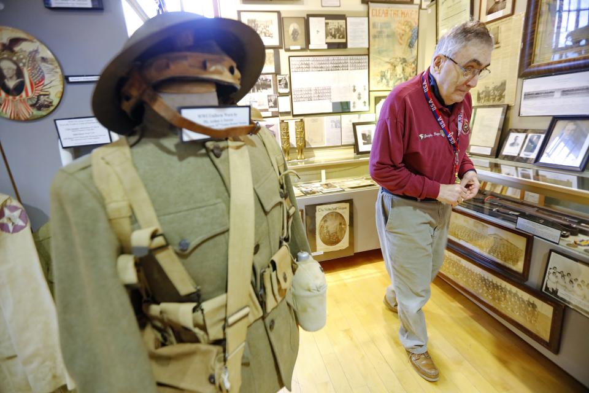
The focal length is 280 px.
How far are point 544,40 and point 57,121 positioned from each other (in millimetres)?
2899

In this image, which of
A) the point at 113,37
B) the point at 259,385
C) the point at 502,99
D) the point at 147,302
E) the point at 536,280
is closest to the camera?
the point at 147,302

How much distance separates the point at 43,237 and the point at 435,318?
2493 millimetres

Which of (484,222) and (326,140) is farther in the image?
(326,140)

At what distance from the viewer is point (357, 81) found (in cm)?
295

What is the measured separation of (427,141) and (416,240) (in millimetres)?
542

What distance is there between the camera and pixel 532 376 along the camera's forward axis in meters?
1.69

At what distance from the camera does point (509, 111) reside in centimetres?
227

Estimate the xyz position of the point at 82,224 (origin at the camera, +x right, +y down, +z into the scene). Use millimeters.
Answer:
(-421, 55, 562)

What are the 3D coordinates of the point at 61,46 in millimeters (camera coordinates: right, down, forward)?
(-898, -577, 1089)

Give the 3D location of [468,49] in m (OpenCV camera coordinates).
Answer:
(0.79, -0.67, 1.28)

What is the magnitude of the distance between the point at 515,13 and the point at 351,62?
133 cm

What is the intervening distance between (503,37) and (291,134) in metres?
1.91

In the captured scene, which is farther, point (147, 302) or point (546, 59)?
point (546, 59)

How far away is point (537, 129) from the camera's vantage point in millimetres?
2057

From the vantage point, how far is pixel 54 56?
1.09 m

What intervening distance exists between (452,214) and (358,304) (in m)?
1.07

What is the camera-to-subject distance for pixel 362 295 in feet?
8.29

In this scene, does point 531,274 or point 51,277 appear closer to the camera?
point 51,277

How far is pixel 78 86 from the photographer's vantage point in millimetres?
1146

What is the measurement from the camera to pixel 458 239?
7.38 feet

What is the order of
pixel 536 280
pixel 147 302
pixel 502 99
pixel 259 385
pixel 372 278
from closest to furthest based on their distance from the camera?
pixel 147 302, pixel 259 385, pixel 536 280, pixel 502 99, pixel 372 278

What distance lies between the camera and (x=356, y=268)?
2951mm
